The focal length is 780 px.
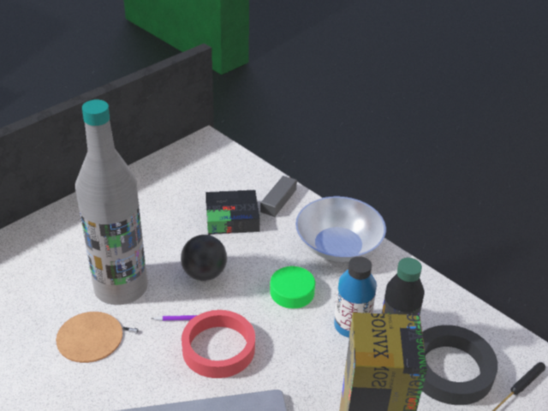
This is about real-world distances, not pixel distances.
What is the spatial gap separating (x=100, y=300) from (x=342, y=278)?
1.124ft

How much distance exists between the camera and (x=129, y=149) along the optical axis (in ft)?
4.31

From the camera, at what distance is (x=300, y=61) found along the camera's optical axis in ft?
9.22

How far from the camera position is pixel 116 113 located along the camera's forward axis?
125.3 cm

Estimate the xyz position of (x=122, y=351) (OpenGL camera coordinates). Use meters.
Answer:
(-0.199, -0.191, -1.027)

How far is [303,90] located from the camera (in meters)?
2.66

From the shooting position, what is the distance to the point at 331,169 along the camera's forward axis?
7.627 ft

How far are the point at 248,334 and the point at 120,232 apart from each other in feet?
0.70

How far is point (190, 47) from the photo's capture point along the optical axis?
2778 mm

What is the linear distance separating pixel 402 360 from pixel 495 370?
0.834ft

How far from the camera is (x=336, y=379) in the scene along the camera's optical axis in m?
1.00

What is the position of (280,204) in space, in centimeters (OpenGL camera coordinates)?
(1.0, 0.2, -124.1)

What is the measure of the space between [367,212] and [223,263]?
251 millimetres

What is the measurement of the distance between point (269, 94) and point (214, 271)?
160.9 cm

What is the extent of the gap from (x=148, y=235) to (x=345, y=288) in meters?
0.35

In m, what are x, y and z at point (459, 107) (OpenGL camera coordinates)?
(0.626, 0.331, -2.610)

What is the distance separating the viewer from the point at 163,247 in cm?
118.0

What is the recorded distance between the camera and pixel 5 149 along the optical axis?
3.727 ft
